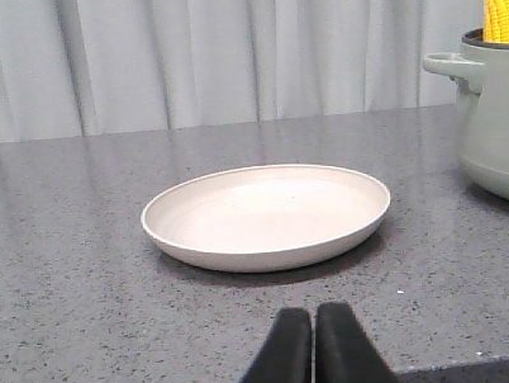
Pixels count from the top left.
Q1. The cream plate, left or right of the fingertips, and how much, in meters? Format: JSON Use signs: + is right.
A1. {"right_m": -0.024}

Q2. If the end effector travels 0.5 m straight along where it's pointed, does it stop short of the cream plate? Format: JSON
A2. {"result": false}

